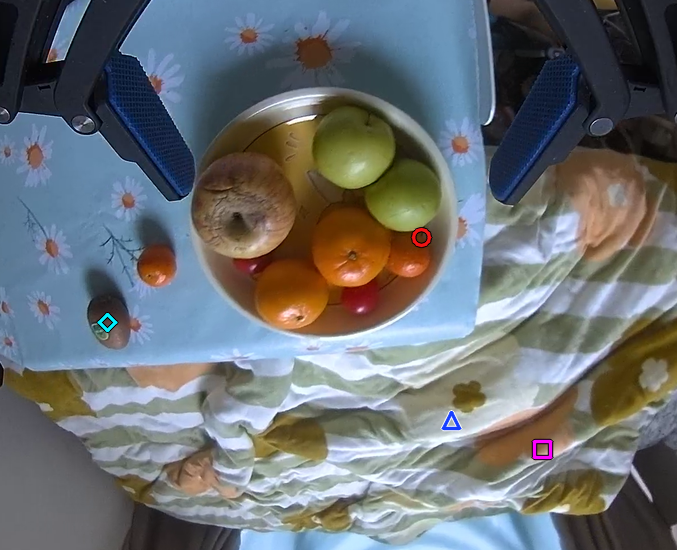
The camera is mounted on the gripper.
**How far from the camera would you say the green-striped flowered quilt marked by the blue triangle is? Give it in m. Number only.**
0.618

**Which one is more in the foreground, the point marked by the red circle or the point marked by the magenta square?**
point marked by the red circle

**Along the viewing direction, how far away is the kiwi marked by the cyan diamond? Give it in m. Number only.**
0.295

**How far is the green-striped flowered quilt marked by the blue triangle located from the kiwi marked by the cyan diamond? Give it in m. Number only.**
0.606

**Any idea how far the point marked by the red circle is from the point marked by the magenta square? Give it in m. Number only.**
0.637

